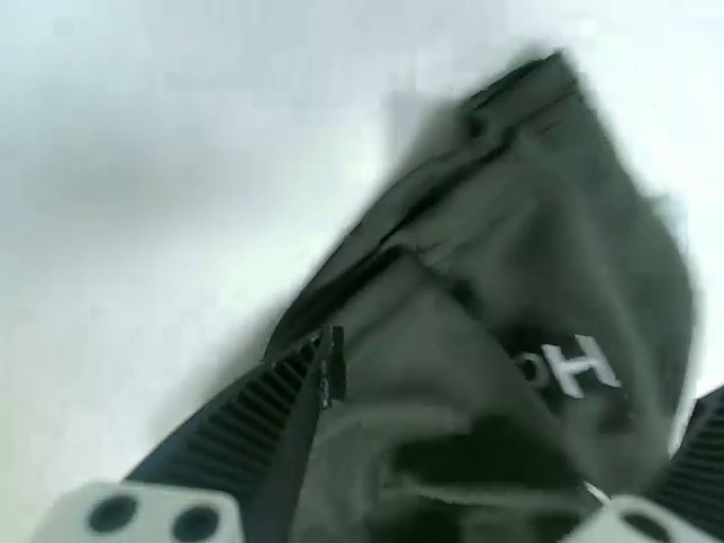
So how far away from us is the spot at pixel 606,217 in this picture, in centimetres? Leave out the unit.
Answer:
18.5
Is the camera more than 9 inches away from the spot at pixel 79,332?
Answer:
no
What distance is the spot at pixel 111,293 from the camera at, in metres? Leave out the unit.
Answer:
0.170
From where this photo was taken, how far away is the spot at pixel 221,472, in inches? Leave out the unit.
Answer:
3.3
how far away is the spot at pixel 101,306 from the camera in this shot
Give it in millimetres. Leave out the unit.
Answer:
170
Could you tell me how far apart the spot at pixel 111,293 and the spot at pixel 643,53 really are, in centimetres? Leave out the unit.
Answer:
20.3
